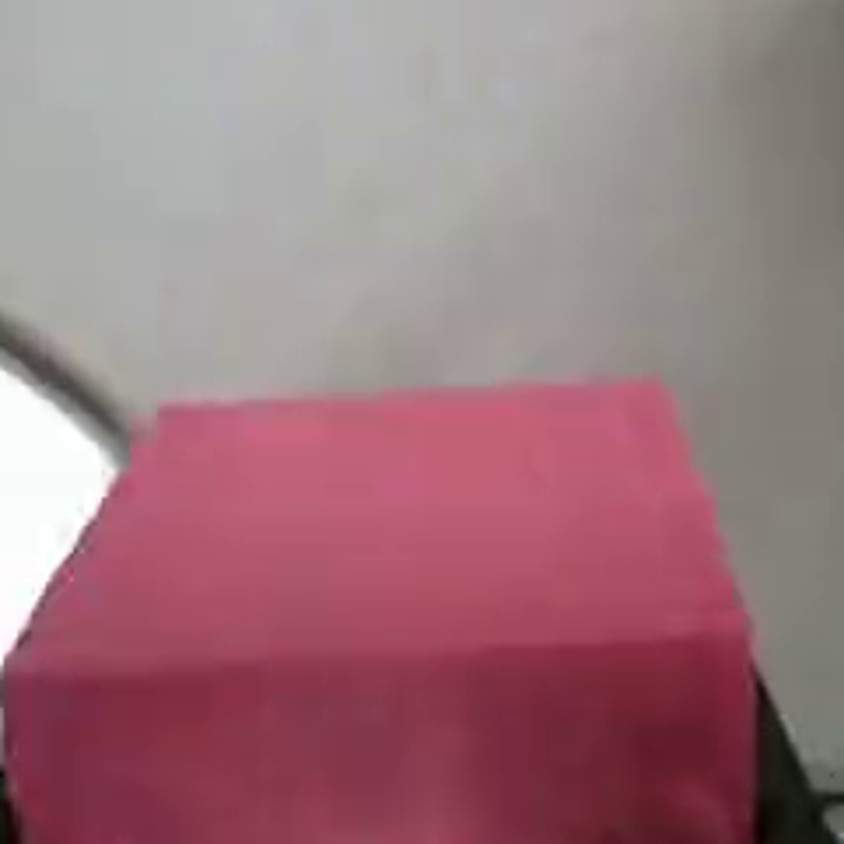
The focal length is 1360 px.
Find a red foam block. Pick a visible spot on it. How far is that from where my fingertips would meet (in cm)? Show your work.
Where the fingertips would meet: pixel (428, 677), depth ≈ 15.6 cm
Red foam block: pixel (379, 674), depth ≈ 11.3 cm
Forward = object depth - fingertip depth = 11.3 - 15.6 = -4.3 cm
Right of the fingertips ≈ -0.2 cm
Down from the fingertips ≈ -1.4 cm
Total distance = √(forward² + right² + down²) = √((-4.3)² + (-0.2)² + (-1.4)²) = 4.5 cm
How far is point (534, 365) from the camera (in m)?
0.325
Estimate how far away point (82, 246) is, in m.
0.338
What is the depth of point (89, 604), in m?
0.122
